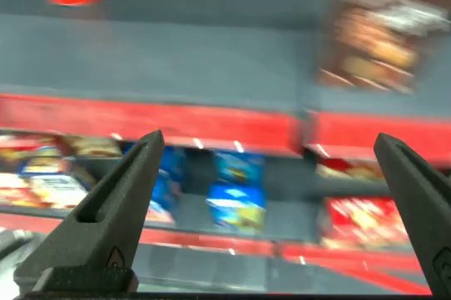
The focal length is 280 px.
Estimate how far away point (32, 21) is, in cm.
36.2
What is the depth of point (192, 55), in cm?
32.7
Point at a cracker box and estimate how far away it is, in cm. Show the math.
Pixel: (237, 202)
Edges: (209, 205), (264, 211)
Apparent span = √((264 - 209)² + (211 - 205)²) = 55 px
Physical span ≈ 10.3 cm
Depth = focal length · physical span / apparent span = 280 · 10.3 / 55 = 52.4 cm
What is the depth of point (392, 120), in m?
0.264
